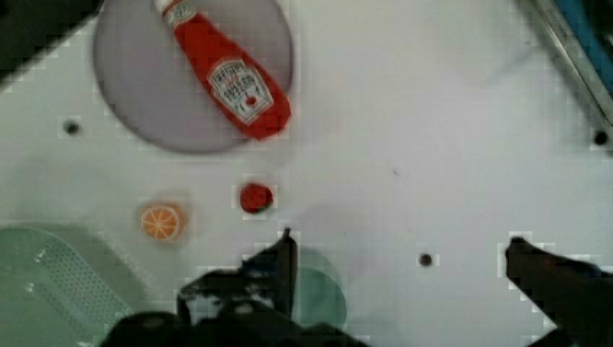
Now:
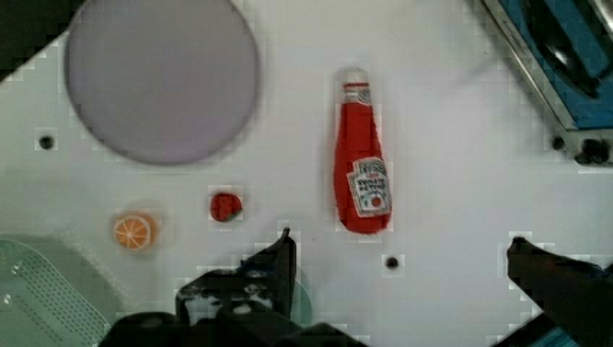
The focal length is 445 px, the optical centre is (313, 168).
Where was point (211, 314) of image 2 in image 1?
on the gripper
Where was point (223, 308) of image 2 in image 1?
on the gripper
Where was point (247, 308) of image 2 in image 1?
on the gripper
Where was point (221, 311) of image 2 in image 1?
on the gripper
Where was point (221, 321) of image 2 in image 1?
on the gripper
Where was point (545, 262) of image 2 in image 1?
on the gripper
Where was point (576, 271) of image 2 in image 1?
on the gripper
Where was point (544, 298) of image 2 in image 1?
on the gripper
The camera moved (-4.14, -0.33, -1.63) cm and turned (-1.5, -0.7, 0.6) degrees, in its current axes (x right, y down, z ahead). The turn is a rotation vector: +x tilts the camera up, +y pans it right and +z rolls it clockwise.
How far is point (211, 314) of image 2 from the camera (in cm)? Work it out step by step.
In image 1: it moves with the camera, so can't triangulate
Depth ≈ 10.4 cm
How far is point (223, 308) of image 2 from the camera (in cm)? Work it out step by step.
In image 1: it moves with the camera, so can't triangulate
Depth ≈ 10.3 cm
